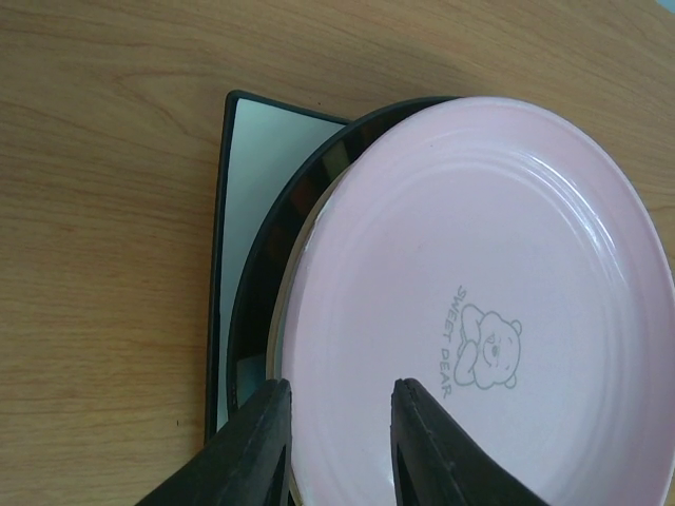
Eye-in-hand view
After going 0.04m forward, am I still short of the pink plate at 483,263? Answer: Yes.
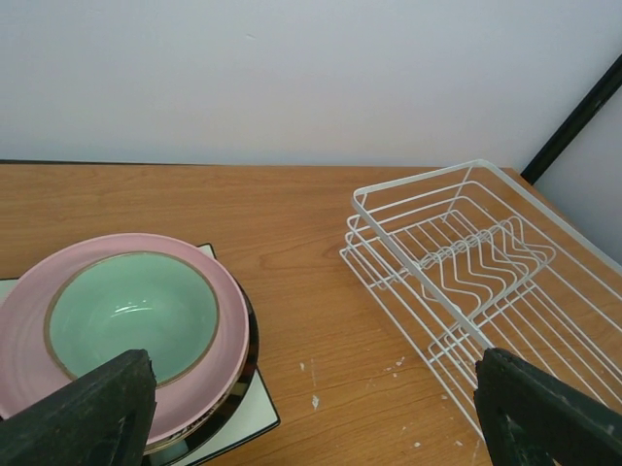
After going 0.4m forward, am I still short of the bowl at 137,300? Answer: No.
